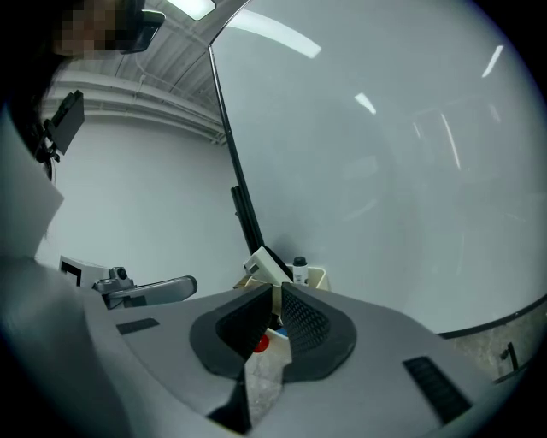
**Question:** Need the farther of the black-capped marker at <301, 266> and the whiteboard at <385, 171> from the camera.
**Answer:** black-capped marker

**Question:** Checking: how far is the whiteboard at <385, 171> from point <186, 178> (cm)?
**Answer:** 189.3

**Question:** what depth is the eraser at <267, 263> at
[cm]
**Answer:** 20.0

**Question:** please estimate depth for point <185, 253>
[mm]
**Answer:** 1247

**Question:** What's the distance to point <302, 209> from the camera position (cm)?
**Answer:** 19.7

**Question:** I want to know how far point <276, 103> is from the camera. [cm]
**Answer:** 17.6

